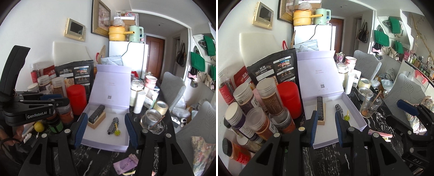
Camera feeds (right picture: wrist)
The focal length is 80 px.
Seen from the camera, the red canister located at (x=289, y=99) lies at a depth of 28 cm.
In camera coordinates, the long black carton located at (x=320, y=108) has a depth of 34 cm.
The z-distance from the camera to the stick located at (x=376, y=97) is 35 cm.
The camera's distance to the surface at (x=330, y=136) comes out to 30 cm.
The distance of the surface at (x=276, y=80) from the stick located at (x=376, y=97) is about 47 cm.
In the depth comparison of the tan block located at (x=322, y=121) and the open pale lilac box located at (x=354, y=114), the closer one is the tan block.
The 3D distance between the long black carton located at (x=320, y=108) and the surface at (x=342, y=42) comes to 383 cm.
